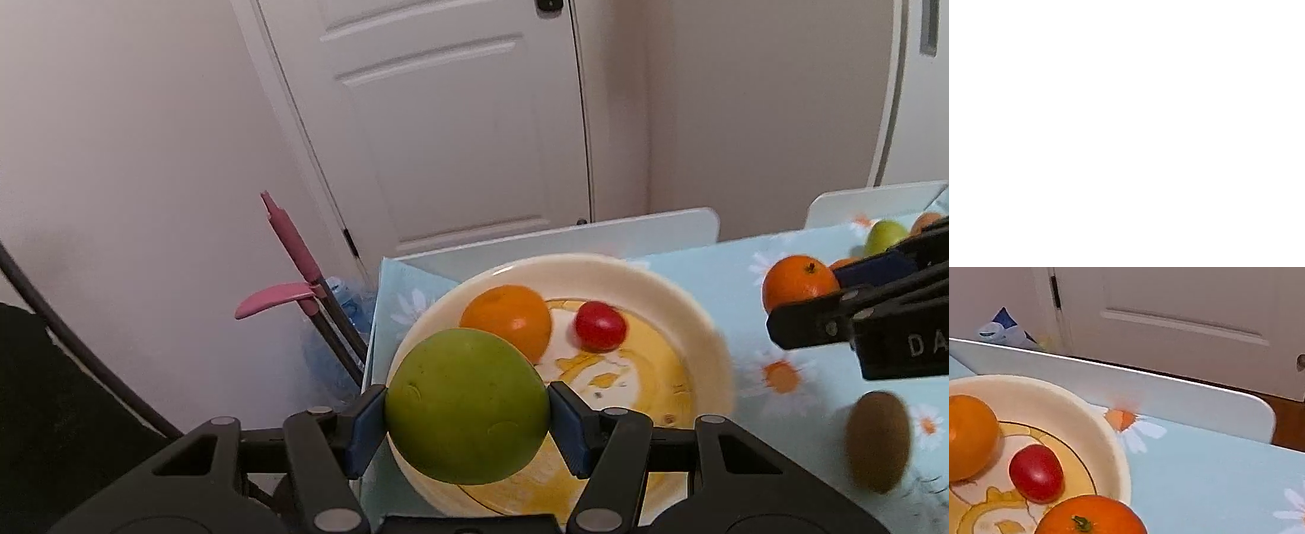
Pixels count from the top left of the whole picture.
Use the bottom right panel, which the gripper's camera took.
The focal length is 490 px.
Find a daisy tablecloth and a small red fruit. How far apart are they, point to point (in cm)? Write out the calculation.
Daisy tablecloth: pixel (1231, 487), depth ≈ 28.8 cm
Small red fruit: pixel (1036, 474), depth ≈ 27.9 cm
Difference in the image plane ≈ 11.7 cm
Depth difference = 28.8 - 27.9 = 0.9 cm
Straight-line distance = √(difference in the image plane² + depth difference²) = √(11.7² + 0.9²) = 11.7 cm
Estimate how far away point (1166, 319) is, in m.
1.331
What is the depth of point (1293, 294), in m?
1.100
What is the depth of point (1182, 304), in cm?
126.8
